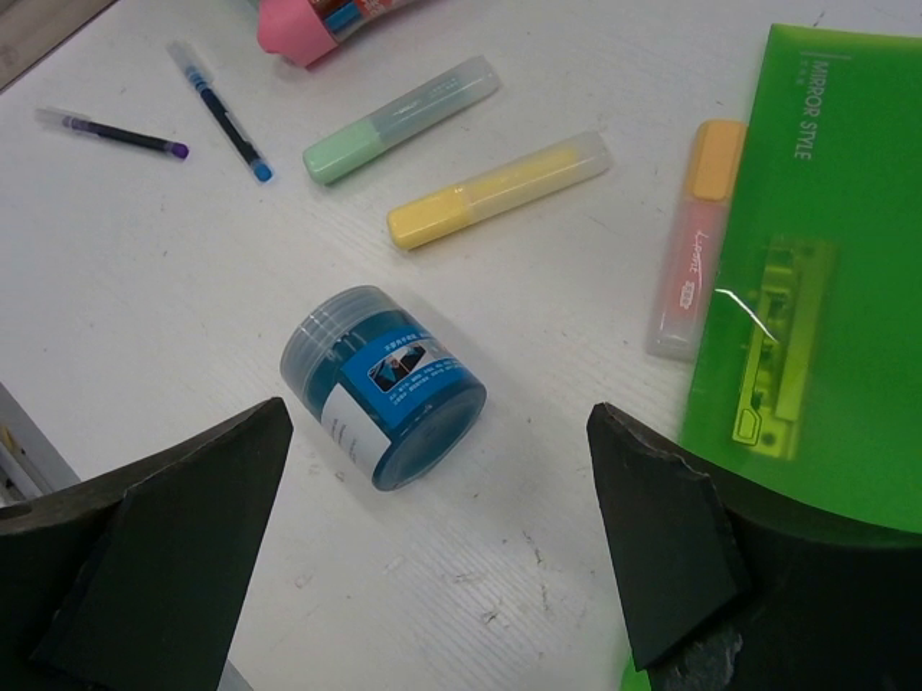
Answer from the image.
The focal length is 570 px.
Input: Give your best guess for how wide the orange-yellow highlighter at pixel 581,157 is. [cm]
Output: 2.2 centimeters
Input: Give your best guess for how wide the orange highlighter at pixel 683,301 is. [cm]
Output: 2.3 centimeters
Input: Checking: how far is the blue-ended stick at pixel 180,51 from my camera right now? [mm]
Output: 396 millimeters
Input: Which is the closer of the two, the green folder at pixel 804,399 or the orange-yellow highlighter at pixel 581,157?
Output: The green folder
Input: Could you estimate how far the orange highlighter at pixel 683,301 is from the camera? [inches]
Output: 9.9 inches
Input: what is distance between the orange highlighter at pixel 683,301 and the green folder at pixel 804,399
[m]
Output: 0.064 meters
